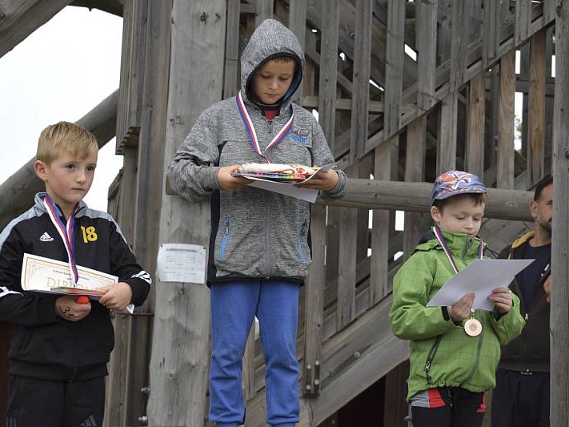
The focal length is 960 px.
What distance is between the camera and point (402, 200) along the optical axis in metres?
6.25

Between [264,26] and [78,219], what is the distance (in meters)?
1.14

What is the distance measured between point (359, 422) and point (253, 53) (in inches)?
216

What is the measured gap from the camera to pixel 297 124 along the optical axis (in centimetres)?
416

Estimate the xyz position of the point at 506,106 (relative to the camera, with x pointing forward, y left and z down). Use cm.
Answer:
(681, -158, -77)

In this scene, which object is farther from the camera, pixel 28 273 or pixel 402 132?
pixel 402 132

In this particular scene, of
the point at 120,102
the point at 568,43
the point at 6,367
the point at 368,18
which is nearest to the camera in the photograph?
the point at 568,43

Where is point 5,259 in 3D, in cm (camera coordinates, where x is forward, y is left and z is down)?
(378, 110, 18)

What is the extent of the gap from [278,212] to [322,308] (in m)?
2.50

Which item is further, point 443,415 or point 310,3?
point 310,3

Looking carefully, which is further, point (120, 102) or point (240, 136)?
point (120, 102)

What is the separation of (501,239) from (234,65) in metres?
2.29

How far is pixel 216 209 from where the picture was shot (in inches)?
160

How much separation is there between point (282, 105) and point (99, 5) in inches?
238

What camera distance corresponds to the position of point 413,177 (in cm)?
662

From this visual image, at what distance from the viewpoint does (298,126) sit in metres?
4.16

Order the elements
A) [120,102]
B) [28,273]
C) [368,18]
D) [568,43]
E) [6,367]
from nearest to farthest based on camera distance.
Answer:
[28,273] → [568,43] → [368,18] → [120,102] → [6,367]

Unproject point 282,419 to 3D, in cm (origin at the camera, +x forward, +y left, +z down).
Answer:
(385, 1, 83)

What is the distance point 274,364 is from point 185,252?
2.03 ft

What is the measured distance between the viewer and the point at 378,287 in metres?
6.56

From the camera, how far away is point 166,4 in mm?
6896

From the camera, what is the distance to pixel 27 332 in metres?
3.80

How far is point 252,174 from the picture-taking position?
12.0 feet
